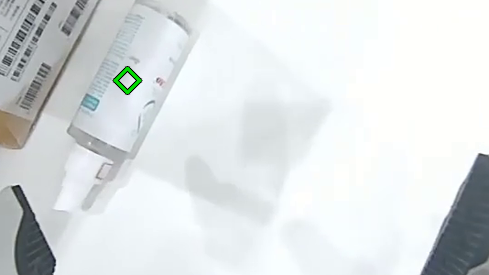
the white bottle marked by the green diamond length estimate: 14.5cm
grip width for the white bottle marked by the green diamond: 4.2cm
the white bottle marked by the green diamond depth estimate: 26.7cm
